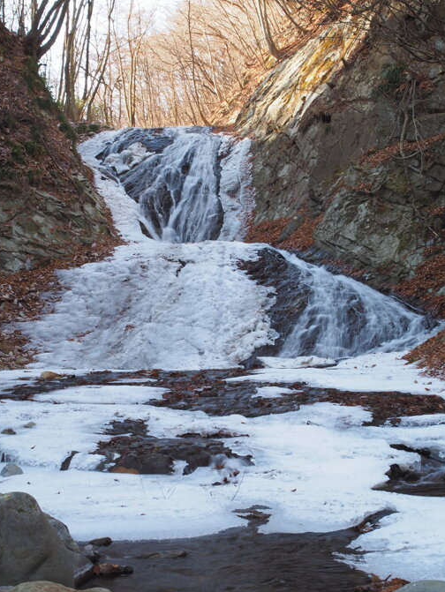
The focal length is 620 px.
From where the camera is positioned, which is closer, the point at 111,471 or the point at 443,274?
the point at 111,471

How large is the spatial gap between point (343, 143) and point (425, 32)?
4.13 metres

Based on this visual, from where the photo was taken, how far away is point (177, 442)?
6665mm

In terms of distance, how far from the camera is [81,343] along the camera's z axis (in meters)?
13.2

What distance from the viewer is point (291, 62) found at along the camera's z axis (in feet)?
82.1

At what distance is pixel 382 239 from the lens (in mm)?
15777

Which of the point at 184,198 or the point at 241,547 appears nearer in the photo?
the point at 241,547

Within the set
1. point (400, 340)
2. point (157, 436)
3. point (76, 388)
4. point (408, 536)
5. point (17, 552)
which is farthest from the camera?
point (400, 340)

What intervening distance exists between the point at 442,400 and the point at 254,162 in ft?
52.2

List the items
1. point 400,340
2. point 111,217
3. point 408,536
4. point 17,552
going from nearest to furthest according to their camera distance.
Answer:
point 17,552
point 408,536
point 400,340
point 111,217

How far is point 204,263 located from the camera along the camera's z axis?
1639 centimetres

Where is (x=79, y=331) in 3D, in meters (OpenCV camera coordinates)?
(-3.12, 0.78, 13.58)

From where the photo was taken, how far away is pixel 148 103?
46.5m

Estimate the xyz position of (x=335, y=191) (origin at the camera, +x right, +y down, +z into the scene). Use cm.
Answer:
(319, -292, 1791)

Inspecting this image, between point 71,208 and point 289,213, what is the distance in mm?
6546

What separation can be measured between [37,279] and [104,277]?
5.29 ft

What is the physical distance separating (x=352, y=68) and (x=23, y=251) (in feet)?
37.4

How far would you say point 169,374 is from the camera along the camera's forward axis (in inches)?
437

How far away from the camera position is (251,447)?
6.51 meters

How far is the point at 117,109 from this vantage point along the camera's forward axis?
48.3 meters

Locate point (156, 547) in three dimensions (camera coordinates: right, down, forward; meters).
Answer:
(-0.48, 1.84, 4.45)

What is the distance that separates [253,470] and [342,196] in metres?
12.5

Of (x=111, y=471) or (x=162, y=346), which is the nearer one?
(x=111, y=471)
